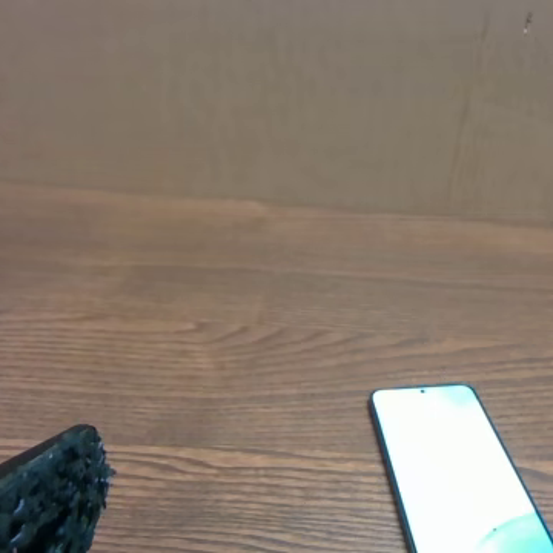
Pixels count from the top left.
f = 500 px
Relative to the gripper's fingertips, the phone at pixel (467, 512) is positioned 6.3 cm right, 15.8 cm down and 11.3 cm forward.
